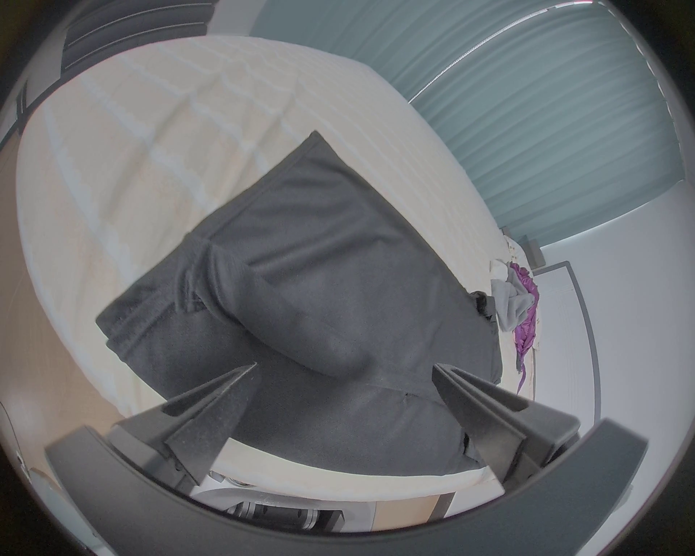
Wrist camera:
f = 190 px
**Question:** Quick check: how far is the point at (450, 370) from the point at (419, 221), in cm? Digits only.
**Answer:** 27.5

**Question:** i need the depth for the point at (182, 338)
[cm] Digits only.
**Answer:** 8.4

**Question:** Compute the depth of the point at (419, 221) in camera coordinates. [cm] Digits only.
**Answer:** 30.2

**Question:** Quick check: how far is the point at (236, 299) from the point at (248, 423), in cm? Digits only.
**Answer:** 8.1

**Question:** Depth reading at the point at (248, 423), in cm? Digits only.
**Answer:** 9.2

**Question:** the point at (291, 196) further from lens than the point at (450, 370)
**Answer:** Yep.

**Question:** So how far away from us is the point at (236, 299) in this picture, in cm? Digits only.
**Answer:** 10.9

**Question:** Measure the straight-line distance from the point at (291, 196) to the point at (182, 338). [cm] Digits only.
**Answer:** 14.1

